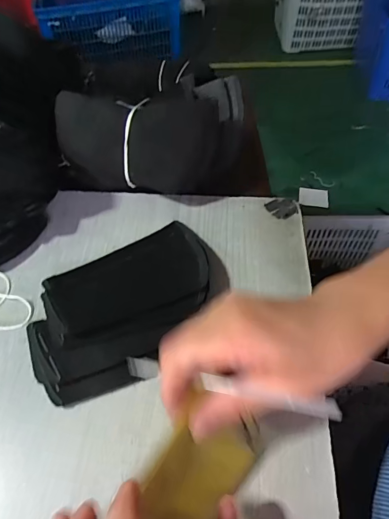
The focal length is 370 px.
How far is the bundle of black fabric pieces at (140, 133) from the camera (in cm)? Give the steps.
Endpoints: (58, 145), (243, 127)
True size ≈ 19.7 cm
Apparent size = √((243 - 58)² + (145 - 127)²) = 186 px
Depth = focal length · true size / apparent size = 370 · 19.7 / 186 = 39.2 cm
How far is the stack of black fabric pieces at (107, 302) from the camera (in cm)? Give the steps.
Endpoints: (30, 357), (209, 276)
True size ≈ 17.0 cm
Apparent size = √((209 - 30)² + (357 - 276)²) = 196 px
Depth = focal length · true size / apparent size = 370 · 17.0 / 196 = 32.1 cm
